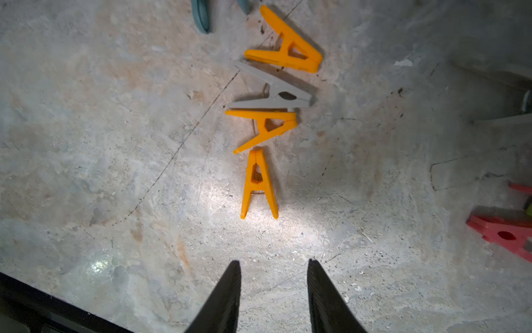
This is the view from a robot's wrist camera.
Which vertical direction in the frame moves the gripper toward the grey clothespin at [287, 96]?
Up.
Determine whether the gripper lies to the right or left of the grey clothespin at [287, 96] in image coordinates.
Left.
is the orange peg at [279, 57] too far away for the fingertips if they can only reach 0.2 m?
Nope.
